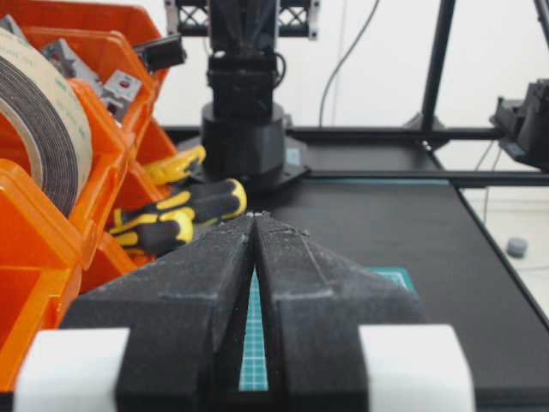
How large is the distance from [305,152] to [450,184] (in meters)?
0.23

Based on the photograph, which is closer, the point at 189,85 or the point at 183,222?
the point at 183,222

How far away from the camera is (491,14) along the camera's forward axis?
1.81m

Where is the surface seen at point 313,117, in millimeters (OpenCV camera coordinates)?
(181, -314, 2003)

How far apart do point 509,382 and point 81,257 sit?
8.7cm

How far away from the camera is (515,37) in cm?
184.7

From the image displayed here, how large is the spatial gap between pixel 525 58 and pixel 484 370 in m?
2.06

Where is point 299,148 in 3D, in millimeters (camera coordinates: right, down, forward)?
(57, -86, 869)

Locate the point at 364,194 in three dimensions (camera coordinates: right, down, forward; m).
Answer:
(0.147, -0.012, 0.794)

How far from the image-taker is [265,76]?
0.76 m

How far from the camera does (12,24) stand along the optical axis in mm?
353

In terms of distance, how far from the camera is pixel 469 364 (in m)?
0.09

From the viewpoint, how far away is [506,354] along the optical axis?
8.9cm

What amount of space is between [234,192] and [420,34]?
1690 mm

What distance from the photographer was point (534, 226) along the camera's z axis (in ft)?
7.14

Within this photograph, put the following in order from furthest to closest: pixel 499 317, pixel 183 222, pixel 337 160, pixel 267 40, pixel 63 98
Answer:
pixel 337 160
pixel 267 40
pixel 183 222
pixel 63 98
pixel 499 317

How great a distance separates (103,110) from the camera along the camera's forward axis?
0.32 m

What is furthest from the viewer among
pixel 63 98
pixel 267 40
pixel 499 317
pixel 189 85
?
pixel 189 85

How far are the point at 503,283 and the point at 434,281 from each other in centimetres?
1.3

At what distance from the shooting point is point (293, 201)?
2.534 feet

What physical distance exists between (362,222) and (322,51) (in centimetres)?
181.3

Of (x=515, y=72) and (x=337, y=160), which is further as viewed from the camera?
(x=515, y=72)

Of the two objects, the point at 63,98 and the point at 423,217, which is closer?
the point at 63,98
